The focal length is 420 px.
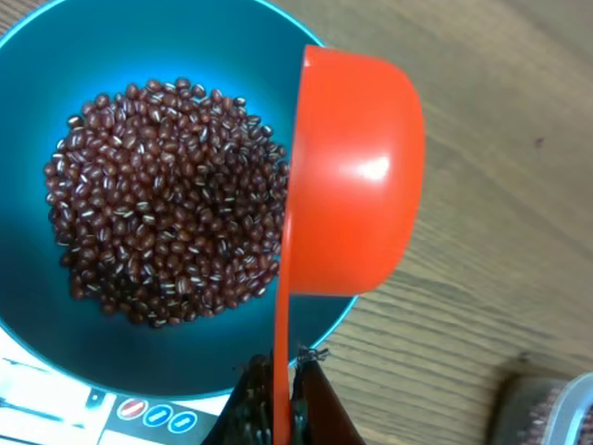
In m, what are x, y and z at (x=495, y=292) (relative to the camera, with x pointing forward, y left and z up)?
(0.336, -0.158, -0.056)

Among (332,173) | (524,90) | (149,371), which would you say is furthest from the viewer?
(524,90)

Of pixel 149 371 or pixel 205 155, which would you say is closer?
pixel 149 371

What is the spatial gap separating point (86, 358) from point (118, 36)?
5.27 inches

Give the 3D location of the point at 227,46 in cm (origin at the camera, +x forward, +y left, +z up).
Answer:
(20.0, 3.3, 8.4)

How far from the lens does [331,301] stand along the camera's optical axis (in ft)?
0.618

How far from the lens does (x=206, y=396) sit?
0.518 ft

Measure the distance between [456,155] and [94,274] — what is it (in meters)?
0.272

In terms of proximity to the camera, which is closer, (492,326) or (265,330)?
(265,330)

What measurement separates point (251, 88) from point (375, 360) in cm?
20.0

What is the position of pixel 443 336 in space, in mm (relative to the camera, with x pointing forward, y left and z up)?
(317, -110, -86)

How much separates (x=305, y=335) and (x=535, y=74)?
32.9cm

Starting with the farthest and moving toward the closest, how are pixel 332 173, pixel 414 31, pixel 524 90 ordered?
pixel 524 90
pixel 414 31
pixel 332 173

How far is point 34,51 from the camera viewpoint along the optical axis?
15.7 centimetres

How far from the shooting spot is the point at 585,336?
0.364 meters

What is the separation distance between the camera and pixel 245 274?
219 mm

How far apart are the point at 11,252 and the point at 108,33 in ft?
0.322

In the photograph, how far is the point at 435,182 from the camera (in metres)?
0.325

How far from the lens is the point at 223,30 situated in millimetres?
190

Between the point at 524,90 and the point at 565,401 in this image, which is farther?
the point at 524,90

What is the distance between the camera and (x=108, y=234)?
7.52 inches

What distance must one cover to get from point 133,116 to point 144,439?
0.173m

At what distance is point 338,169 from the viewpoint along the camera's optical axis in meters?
0.097
